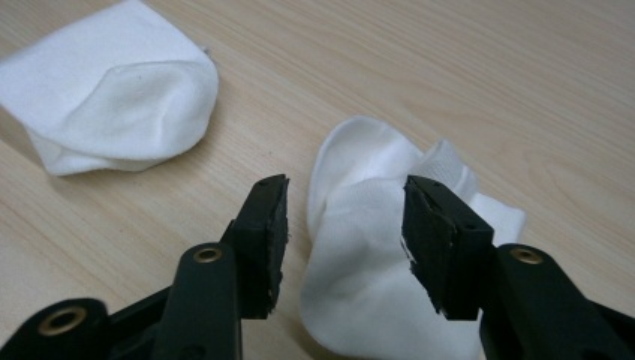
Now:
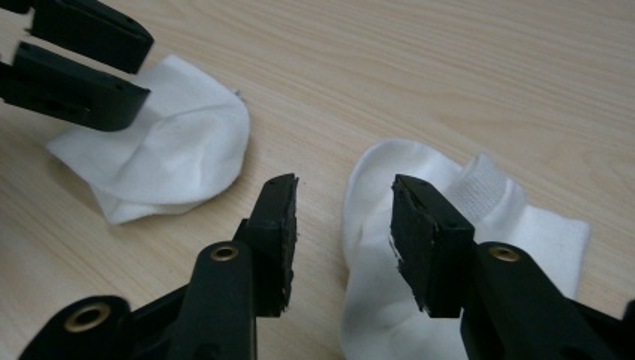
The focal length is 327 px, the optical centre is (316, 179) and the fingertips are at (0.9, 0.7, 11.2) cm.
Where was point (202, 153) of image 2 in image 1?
[166, 110]
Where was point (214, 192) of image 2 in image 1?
[176, 152]
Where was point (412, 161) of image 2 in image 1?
[378, 141]
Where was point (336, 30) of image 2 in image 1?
[313, 3]
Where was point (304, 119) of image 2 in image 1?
[274, 89]
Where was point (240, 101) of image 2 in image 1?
[209, 60]
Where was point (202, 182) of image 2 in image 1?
[164, 140]
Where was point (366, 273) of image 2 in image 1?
[328, 245]
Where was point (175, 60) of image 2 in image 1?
[138, 5]
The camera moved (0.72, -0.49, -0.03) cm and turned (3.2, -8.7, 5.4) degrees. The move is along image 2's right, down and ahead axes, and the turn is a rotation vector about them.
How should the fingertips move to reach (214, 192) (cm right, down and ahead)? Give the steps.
Match in image 1: (176, 152)
Lens distortion: small, but there's too little parallax to triangulate reliably
Depth ~ 14.8 cm
Right of the camera = (x - centre x) * depth / focal length = (214 - 316) * 14.8 / 327 = -4.6 cm
Down from the camera = (y - centre y) * depth / focal length = (192 - 179) * 14.8 / 327 = 0.6 cm
From the fingertips = (right, down, depth) - fingertips = (-4.6, 0.6, 14.8) - (0.9, 0.7, 11.2) = (-5.5, -0.1, 3.6) cm
Between the fingers? no
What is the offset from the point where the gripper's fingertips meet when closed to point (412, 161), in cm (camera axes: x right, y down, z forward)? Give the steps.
Match in image 1: (378, 141)
Lens distortion: small
Without the rotation = (378, 141) rotated by (-3.2, 8.7, -5.4) degrees = (428, 150)
Shift in x = 428 - 412 = 16 px
Pixels from centre = 428 - 316 = 112 px
Depth = (focal length * move right - pixels from centre * move ahead) / shift = (327 * 0.72 - 112 * (-0.03)) / 16 = (235.44 - (-3.36)) / 16 = 238.8 / 16 = 14.9 cm
Right of the camera = (x - centre x) * depth / focal length = (412 - 316) * 14.9 / 327 = 4.4 cm
Down from the camera = (y - centre y) * depth / focal length = (161 - 179) * 14.9 / 327 = -0.8 cm
From the fingertips = (right, down, depth) - fingertips = (4.4, -0.8, 14.9) - (0.9, 0.7, 11.2) = (3.5, -1.5, 3.7) cm
Between the fingers? no
